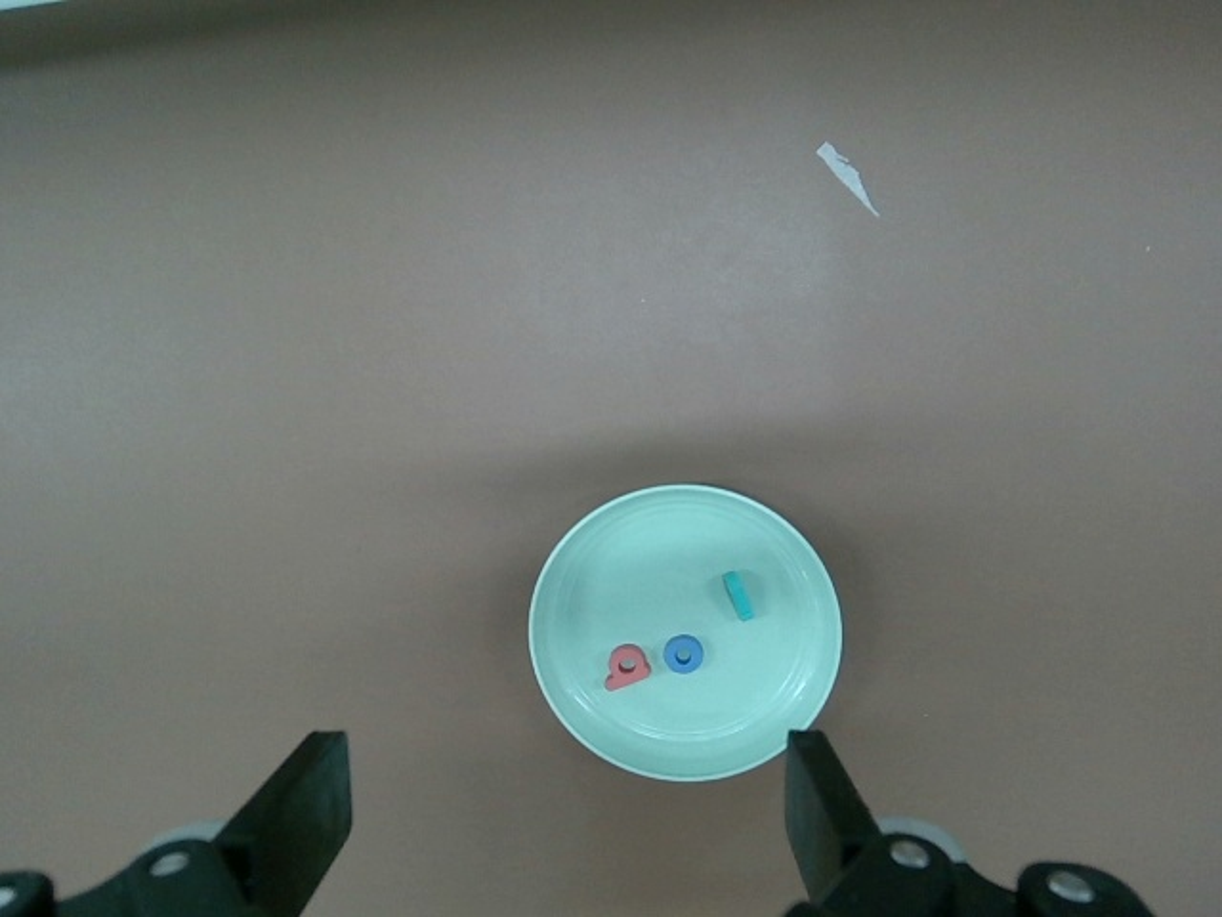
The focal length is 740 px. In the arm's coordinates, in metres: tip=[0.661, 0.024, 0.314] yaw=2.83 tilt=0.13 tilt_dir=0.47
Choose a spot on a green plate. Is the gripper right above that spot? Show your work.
Green plate: pixel (638, 568)
Where the gripper would land: (646, 474)
Error right in the picture ≈ -0.005 m
Error up in the picture ≈ -0.062 m
Picture right, in the arm's axes = (cos(yaw), sin(yaw)) = (cos(2.83), sin(2.83)) = (-0.952, 0.307)
Picture up, in the arm's axes = (-sin(yaw), cos(yaw)) = (-0.307, -0.952)
Move = error right × picture right + error up × picture up = -0.005 × (-0.952, 0.307) + (-0.062) × (-0.307, -0.952) = (0.024, 0.057) m
Goal = tip + move = (0.661, 0.024) + (0.024, 0.057) = (0.685, 0.081) m
Length of the move = √(0.024² + 0.057²) = 0.062 m
Lined up (within 0.02 m)? 0.062 ≥ 0.02, so no
